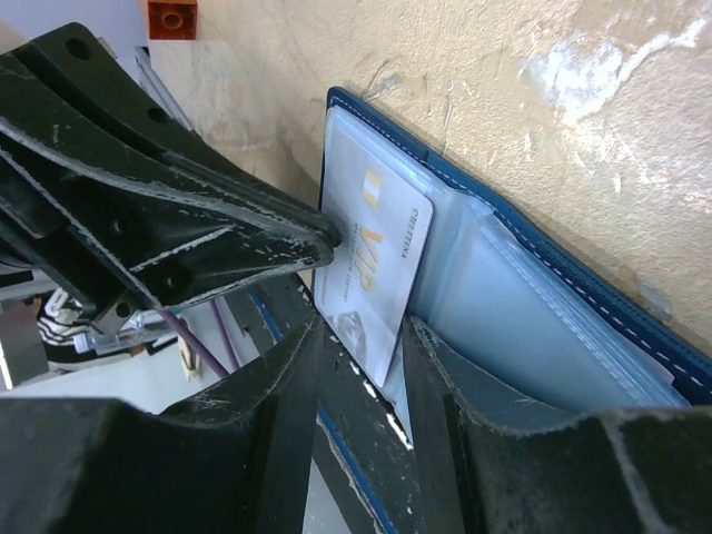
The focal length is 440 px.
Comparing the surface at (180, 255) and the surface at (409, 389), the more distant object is the surface at (180, 255).
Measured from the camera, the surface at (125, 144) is 15.5 cm away.
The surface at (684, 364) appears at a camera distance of 7.8 cm.
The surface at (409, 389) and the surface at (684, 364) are 7.5 cm apart.
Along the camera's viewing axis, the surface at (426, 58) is 11.9 cm out.
